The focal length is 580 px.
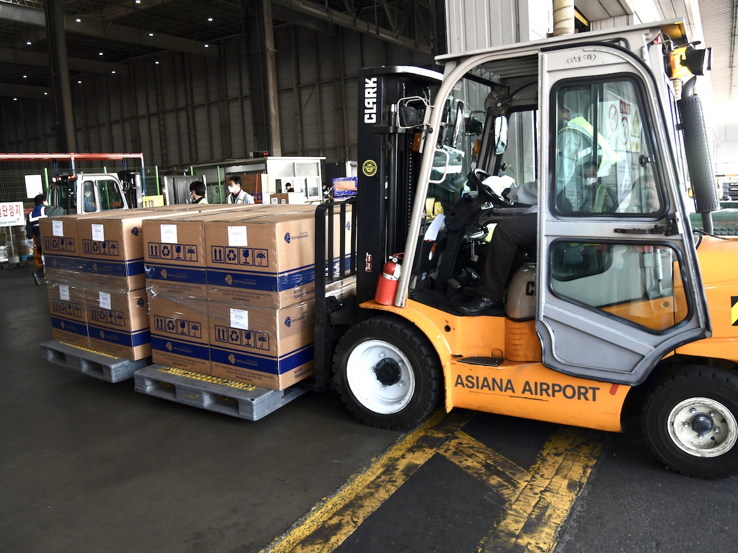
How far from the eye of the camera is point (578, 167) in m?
3.08

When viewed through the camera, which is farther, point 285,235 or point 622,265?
point 285,235

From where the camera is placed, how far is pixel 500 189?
3.80m

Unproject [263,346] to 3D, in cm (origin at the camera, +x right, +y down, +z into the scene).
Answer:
(-72, 47, 398)

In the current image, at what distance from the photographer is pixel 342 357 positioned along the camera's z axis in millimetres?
3899

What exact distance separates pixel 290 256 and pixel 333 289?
19.1 inches

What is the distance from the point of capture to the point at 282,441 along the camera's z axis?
12.5ft

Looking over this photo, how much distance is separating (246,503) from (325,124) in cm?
2444

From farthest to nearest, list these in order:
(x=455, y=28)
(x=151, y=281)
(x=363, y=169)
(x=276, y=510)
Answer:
(x=455, y=28), (x=151, y=281), (x=363, y=169), (x=276, y=510)

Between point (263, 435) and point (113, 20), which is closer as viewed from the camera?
point (263, 435)

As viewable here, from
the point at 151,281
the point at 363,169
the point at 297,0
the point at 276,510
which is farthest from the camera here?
the point at 297,0

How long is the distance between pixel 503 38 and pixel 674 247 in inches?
173

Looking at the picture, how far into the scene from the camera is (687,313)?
2.96 meters

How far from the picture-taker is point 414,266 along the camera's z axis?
3760 millimetres

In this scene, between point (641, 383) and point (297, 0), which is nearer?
point (641, 383)

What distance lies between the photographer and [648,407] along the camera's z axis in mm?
3107

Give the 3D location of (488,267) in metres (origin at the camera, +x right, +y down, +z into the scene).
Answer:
(0.71, -0.05, 3.49)

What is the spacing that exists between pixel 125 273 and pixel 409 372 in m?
2.46

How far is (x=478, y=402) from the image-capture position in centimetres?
353

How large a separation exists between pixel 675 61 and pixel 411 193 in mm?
1691

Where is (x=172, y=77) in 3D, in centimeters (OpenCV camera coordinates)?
(-1038, -1053, 3080)

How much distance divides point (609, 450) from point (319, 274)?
215 cm

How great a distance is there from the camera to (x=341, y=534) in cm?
276
